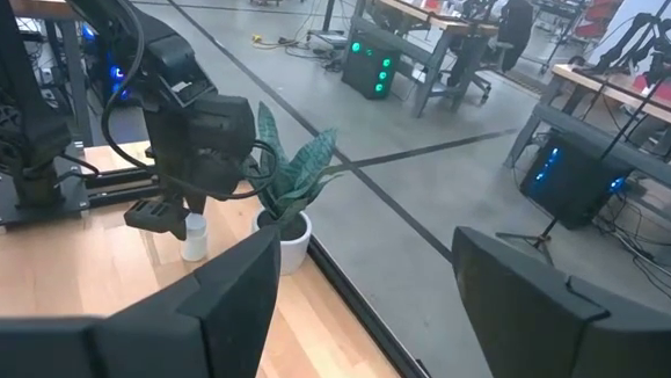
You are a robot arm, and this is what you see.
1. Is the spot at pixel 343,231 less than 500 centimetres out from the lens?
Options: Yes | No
Yes
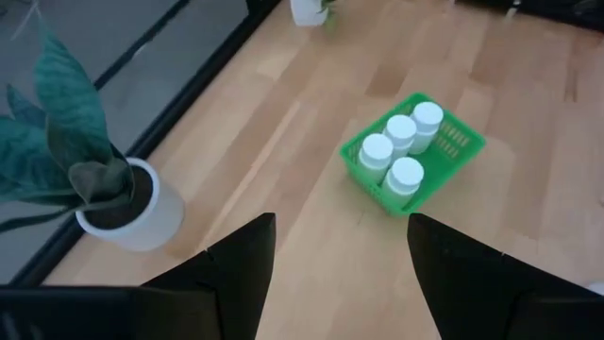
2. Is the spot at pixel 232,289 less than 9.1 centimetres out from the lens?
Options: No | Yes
Yes
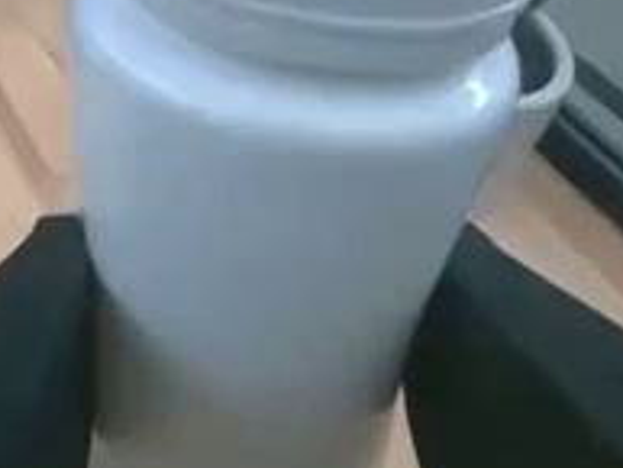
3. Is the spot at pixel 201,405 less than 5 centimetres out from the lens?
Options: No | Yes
No
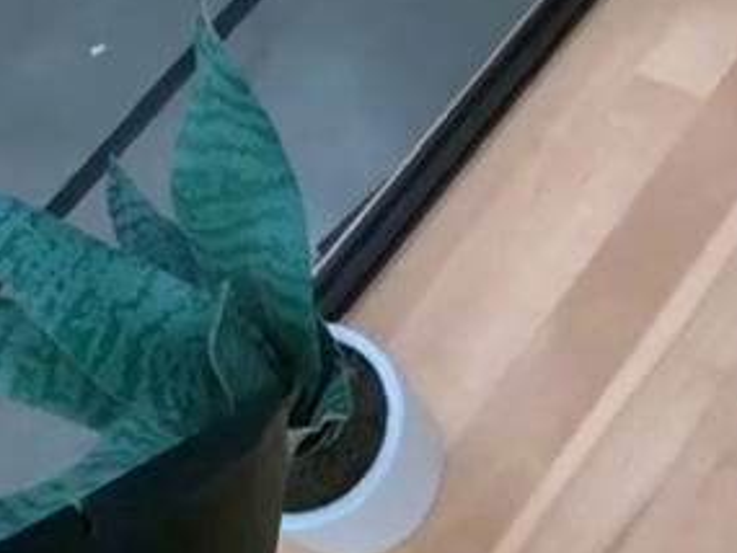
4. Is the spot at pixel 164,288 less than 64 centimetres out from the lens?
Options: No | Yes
Yes
